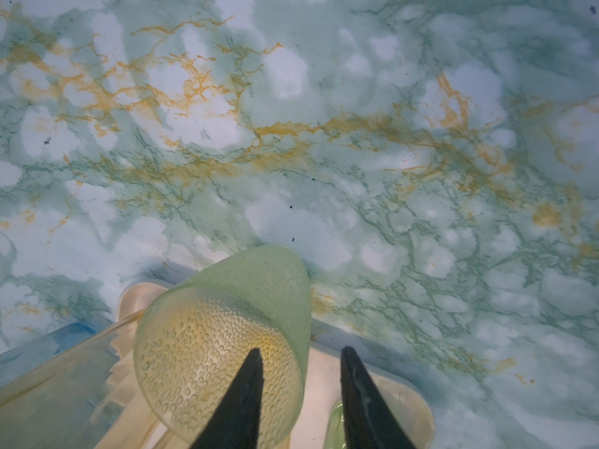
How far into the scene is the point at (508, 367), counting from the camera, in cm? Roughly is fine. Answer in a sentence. Relative to the camera, the point at (508, 367) sits at a depth of 19 cm.
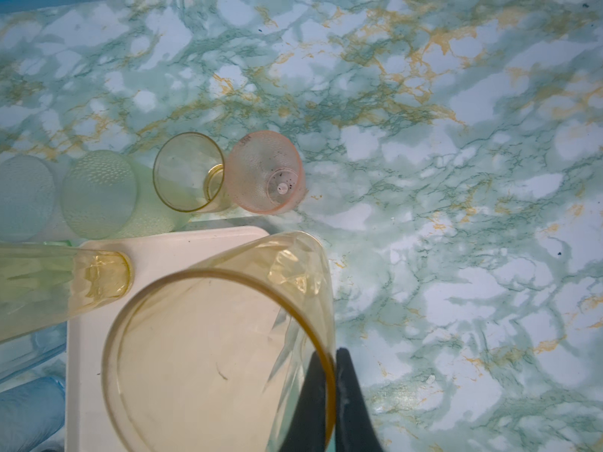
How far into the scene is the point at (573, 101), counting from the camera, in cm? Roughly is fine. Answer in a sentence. Relative to the camera, the point at (573, 101) sits at a depth of 27 cm.
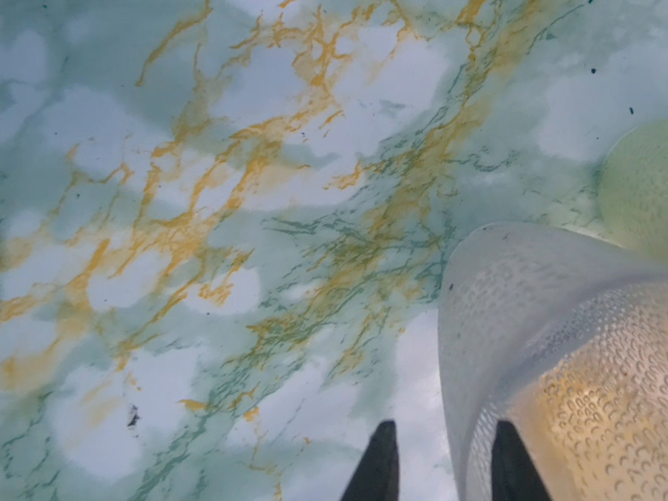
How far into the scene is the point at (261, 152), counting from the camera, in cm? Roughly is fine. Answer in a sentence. Relative to the camera, the point at (261, 152) sits at a depth of 18 cm.
